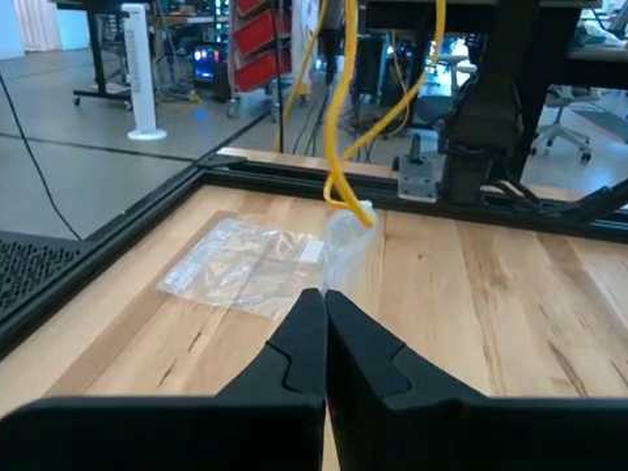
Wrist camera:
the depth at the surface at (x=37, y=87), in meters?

about 4.357 m

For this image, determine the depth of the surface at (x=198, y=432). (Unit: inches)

about 1.4 in

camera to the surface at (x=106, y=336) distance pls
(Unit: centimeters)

about 33.0 cm

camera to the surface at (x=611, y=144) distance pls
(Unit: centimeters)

about 372.2 cm

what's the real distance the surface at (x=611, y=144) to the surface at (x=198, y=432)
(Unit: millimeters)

about 4526 mm

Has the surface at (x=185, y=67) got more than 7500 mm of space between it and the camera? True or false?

false

